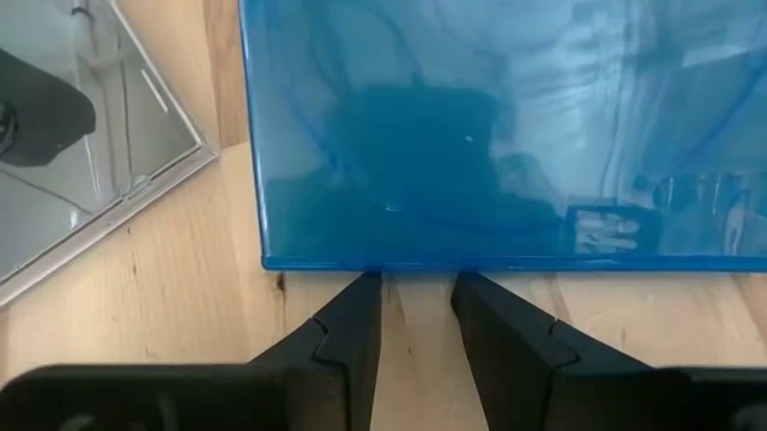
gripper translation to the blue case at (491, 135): 0.8 inches right, 1.5 inches up and 0.9 inches forward
